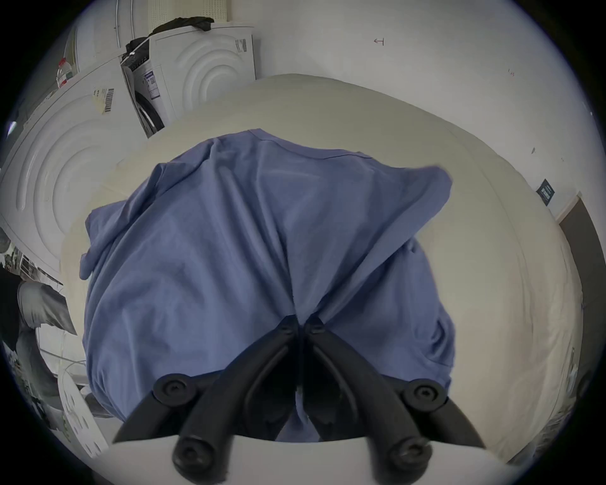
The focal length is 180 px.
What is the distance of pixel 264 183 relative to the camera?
0.19 m

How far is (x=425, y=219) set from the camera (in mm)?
167

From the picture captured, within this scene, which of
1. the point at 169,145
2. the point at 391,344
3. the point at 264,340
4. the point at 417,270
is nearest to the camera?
the point at 264,340

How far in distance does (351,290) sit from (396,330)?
5.1 centimetres

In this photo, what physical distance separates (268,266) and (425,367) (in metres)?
0.17

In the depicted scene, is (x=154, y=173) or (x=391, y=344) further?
(x=154, y=173)

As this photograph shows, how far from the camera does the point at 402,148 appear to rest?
28.3cm

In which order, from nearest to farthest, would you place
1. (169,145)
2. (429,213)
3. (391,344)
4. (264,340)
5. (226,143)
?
1. (264,340)
2. (391,344)
3. (429,213)
4. (226,143)
5. (169,145)

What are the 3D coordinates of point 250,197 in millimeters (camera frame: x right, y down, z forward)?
(-56, -49, 181)

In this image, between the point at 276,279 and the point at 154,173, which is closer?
the point at 276,279

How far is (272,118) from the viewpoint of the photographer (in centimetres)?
35.5

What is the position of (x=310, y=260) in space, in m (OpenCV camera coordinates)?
(0.006, 0.014, 0.142)

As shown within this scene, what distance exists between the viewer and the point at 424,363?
10.8 cm

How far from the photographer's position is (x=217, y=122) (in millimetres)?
373

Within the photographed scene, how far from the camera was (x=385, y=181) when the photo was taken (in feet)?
0.61

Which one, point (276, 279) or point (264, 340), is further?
point (276, 279)

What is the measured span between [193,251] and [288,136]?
0.26 meters

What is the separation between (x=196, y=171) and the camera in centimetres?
21.0

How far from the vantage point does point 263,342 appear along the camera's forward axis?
0.253ft

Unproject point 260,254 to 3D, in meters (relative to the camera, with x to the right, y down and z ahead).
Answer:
(-0.037, 0.010, 0.151)

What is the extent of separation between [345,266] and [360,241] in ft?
0.09

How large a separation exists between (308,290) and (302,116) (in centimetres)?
40.8

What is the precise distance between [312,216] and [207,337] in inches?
5.70
